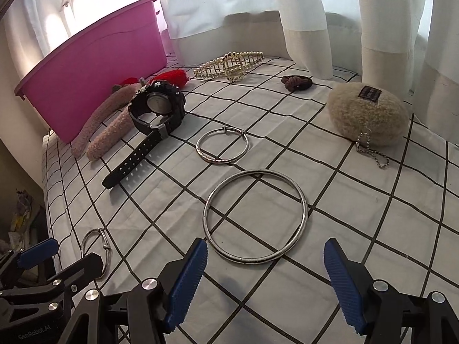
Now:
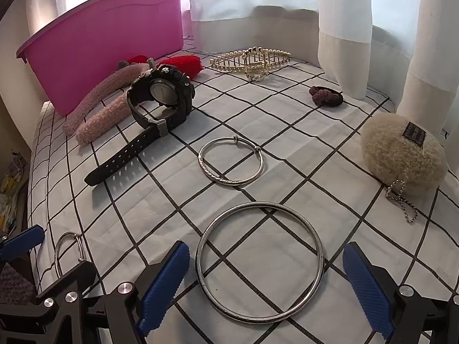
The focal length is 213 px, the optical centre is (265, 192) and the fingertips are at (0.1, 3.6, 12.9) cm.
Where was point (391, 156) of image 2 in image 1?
[351, 114]
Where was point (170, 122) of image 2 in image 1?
[168, 126]
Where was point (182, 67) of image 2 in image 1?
[170, 80]
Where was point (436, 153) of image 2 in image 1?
[392, 105]
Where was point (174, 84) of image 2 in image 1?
[167, 95]
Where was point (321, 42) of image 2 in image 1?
[286, 37]
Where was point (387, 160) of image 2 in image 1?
[349, 119]
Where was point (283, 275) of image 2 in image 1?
[275, 221]
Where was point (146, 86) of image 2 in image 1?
[144, 100]
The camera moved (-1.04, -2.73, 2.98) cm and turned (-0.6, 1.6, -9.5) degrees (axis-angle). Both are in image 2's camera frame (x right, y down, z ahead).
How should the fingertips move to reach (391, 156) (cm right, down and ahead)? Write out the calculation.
Match in image 1: (351, 114)
Lens distortion: too large to triangulate
Depth ≈ 12.2 cm
Right of the camera ≈ 8.4 cm
Down from the camera ≈ -2.4 cm
From the fingertips = (right, down, depth) - fingertips = (8.4, -2.4, 12.2) - (0.1, 3.6, 12.9) = (8.3, -6.0, -0.7) cm
Would the fingertips close on that exact spot? no
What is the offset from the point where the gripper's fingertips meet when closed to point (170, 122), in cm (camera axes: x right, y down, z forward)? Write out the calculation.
Match in image 1: (168, 126)
Lens distortion: too large to triangulate
Depth ≈ 17.1 cm
Right of the camera ≈ -8.6 cm
Down from the camera ≈ -6.4 cm
From the fingertips = (right, down, depth) - fingertips = (-8.6, -6.4, 17.1) - (0.1, 3.6, 12.9) = (-8.7, -10.0, 4.2) cm
Would the fingertips close on that exact spot? no
